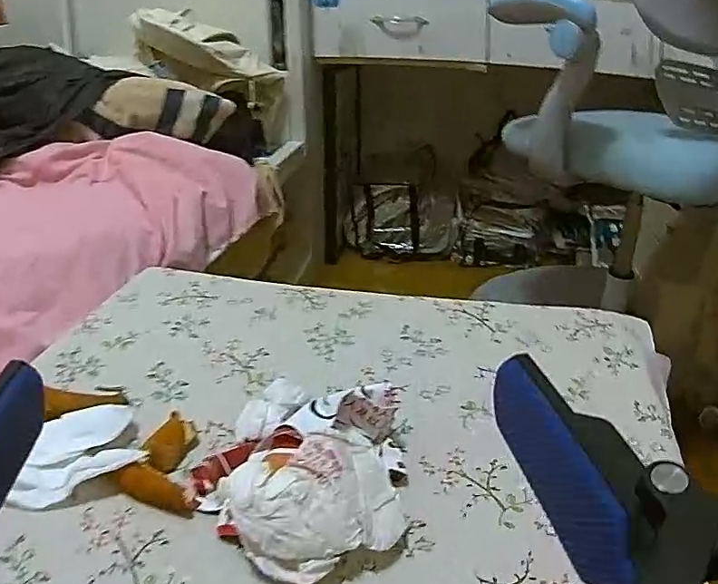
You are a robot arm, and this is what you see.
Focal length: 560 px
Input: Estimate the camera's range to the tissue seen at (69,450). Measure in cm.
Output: 32.5 centimetres, roughly.
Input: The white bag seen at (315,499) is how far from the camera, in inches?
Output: Depth: 10.9 inches.
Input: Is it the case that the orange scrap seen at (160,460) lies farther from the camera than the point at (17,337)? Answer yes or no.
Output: no
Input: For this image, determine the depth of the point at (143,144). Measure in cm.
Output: The point at (143,144) sits about 76.8 centimetres away.
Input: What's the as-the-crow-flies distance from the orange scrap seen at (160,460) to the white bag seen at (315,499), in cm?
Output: Estimated: 11.6 centimetres.
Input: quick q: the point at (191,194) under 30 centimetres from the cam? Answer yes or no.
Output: no
